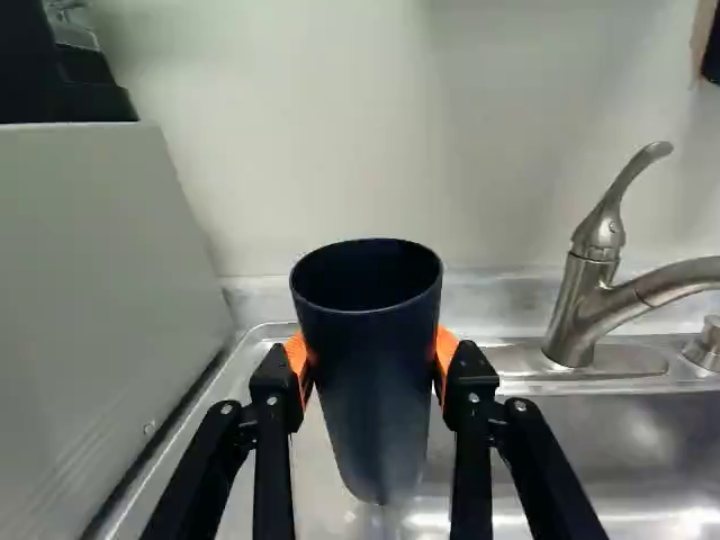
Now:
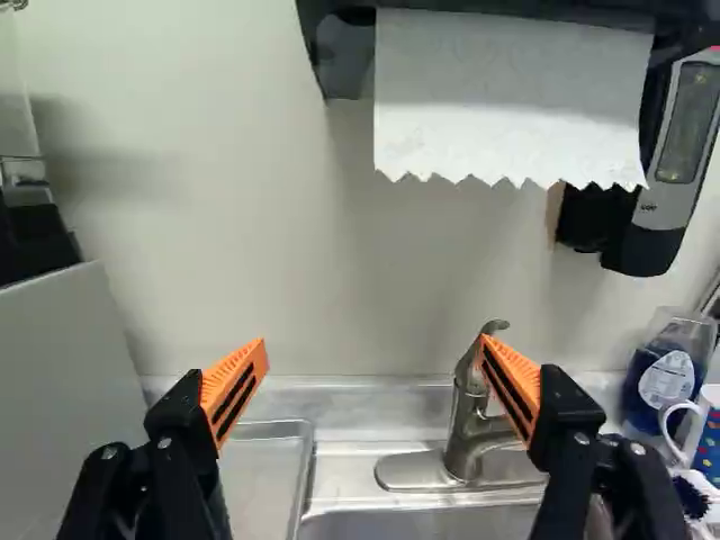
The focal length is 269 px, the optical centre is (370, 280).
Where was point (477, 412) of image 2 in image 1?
[600, 284]
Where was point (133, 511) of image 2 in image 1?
on the gripper
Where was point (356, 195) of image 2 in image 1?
[441, 24]
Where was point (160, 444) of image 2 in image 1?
on the gripper
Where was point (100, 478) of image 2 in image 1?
on the gripper
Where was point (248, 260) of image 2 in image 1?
[313, 133]
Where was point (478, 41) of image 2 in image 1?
out of view
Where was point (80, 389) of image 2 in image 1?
[166, 264]
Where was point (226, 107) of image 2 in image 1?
out of view
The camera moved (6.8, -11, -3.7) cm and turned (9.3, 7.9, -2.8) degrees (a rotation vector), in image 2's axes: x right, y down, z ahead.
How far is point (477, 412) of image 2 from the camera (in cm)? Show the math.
In image 1: (600, 284)
Lens distortion: small
With the camera's turn undone = (600, 284) rotated by (-9.3, -7.9, 2.8) degrees = (544, 335)
Parallax in y = 335 − 412 = -77 px
Pixels from centre = 335 − 280 = 55 px
Depth = (focal length × move down − pixels from centre × move ahead) ÷ parallax = (269 × (-11) − 55 × (-3.7)) ÷ (-77) = (-2959 − (-203.5)) ÷ (-77) = -2755.5 ÷ (-77) = 35.8 cm
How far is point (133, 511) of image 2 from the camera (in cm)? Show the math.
In image 1: it moves with the camera, so can't triangulate
Estimated depth ≈ 9.8 cm
